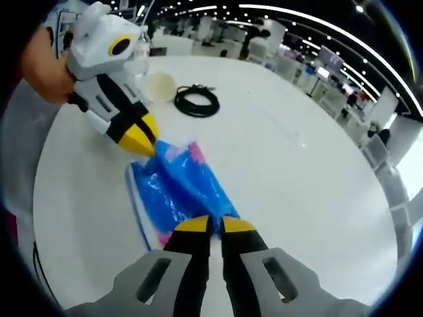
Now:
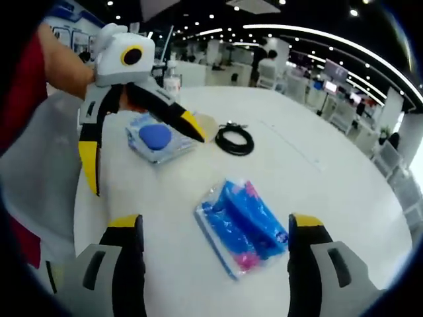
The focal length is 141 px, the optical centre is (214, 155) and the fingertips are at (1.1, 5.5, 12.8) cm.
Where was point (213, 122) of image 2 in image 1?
[173, 82]
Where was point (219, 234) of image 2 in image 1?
[145, 201]
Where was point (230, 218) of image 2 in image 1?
[163, 184]
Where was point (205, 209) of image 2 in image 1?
[135, 170]
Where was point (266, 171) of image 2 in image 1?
[228, 136]
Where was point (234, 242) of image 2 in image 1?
[162, 214]
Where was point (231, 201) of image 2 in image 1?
[164, 164]
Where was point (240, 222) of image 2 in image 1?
[175, 190]
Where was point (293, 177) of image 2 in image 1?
[261, 146]
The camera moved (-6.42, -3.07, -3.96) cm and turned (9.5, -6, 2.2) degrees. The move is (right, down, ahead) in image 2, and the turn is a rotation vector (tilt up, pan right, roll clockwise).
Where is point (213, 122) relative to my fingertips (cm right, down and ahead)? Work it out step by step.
Same point in image 1: (173, 82)
Lens distortion: too large to triangulate
Estimated depth: about 31.3 cm
Right of the camera: about -0.1 cm
Down from the camera: about -7.5 cm
Offset = (right, down, depth) - fingertips = (-0.1, -7.5, 31.3) - (1.1, 5.5, 12.8) = (-1.2, -13.0, 18.5) cm
If I closed now, would that point be between the fingertips? no
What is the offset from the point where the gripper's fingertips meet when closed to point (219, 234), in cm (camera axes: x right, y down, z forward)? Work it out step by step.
Same point in image 1: (145, 201)
Lens distortion: too large to triangulate
Estimated depth: about 17.1 cm
Right of the camera: about 0.7 cm
Down from the camera: about 10.8 cm
Offset = (right, down, depth) - fingertips = (0.7, 10.8, 17.1) - (1.1, 5.5, 12.8) = (-0.4, 5.3, 4.3) cm
If I closed now, would that point be between the fingertips? no
